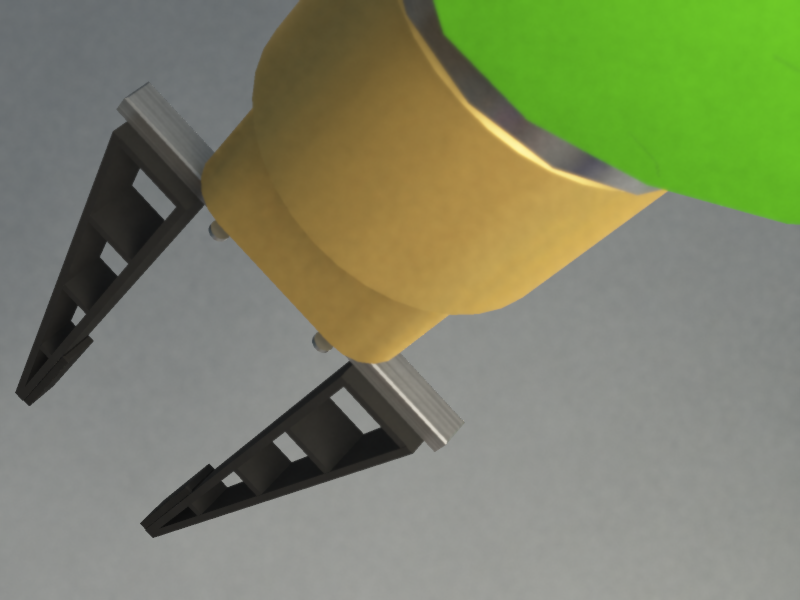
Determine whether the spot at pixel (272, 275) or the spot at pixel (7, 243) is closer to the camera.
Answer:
spot at pixel (272, 275)
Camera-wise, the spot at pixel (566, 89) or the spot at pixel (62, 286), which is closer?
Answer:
spot at pixel (566, 89)
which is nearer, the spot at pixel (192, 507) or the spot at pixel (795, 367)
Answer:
spot at pixel (192, 507)
